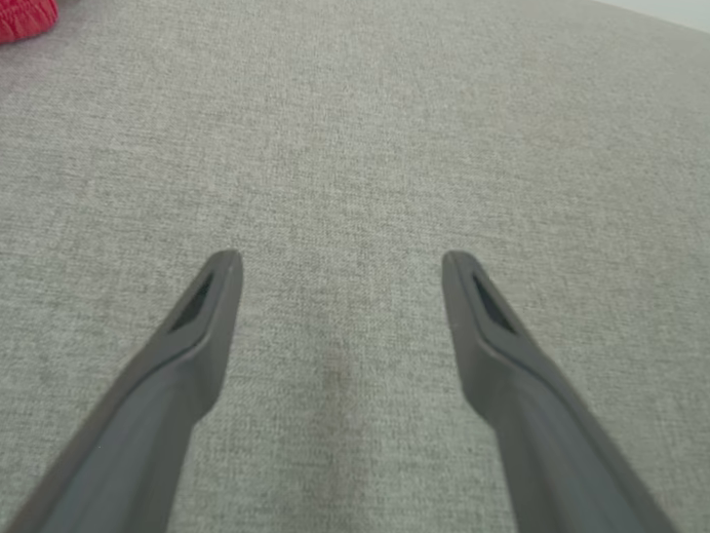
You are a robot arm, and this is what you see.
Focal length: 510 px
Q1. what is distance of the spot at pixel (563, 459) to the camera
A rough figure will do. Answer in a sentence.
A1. In camera coordinates, the spot at pixel (563, 459) has a depth of 7 cm.

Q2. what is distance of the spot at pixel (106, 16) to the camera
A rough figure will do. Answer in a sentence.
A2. In camera coordinates, the spot at pixel (106, 16) has a depth of 20 cm.

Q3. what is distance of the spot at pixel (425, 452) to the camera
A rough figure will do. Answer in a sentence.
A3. In camera coordinates, the spot at pixel (425, 452) has a depth of 14 cm.

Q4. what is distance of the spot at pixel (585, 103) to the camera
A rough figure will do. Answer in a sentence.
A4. In camera coordinates, the spot at pixel (585, 103) has a depth of 25 cm.

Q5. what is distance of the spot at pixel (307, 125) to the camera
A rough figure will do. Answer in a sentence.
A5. In camera coordinates, the spot at pixel (307, 125) has a depth of 19 cm.

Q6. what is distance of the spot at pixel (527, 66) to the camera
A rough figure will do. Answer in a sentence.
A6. In camera coordinates, the spot at pixel (527, 66) has a depth of 26 cm.

